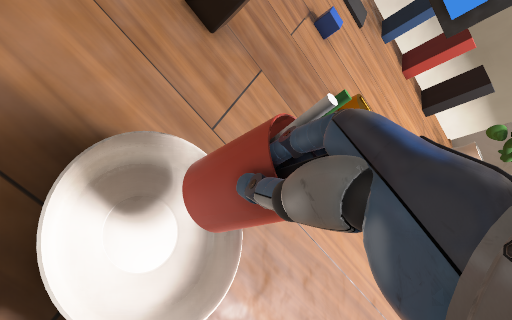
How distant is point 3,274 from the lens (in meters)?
0.180

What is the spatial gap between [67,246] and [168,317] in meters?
0.092

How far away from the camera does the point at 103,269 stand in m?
0.211

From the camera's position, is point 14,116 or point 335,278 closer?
point 14,116

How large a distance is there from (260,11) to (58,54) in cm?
38.9

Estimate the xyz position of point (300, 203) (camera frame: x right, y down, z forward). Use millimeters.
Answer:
(15, 15, 93)

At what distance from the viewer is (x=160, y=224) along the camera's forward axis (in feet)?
0.842

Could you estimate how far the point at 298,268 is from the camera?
0.382 meters

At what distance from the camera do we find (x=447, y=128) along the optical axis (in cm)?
258.5

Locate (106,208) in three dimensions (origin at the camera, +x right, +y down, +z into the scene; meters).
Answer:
(-0.124, 0.040, 0.227)

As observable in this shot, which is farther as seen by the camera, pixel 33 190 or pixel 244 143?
pixel 33 190

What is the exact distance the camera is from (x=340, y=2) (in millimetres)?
936

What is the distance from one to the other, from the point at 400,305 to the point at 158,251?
228 mm

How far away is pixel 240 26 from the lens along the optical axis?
46.4 centimetres

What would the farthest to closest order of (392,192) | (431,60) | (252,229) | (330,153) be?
(431,60) > (252,229) > (330,153) > (392,192)

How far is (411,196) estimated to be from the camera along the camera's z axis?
63 millimetres

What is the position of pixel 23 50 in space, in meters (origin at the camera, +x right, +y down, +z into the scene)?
(-0.193, -0.091, 0.227)

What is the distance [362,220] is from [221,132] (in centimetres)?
29.6

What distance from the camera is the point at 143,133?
22.5 centimetres

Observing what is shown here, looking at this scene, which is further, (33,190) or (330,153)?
(33,190)

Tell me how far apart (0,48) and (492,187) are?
313 mm

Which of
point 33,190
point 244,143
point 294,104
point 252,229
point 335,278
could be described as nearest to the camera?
point 244,143

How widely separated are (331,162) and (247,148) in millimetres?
88
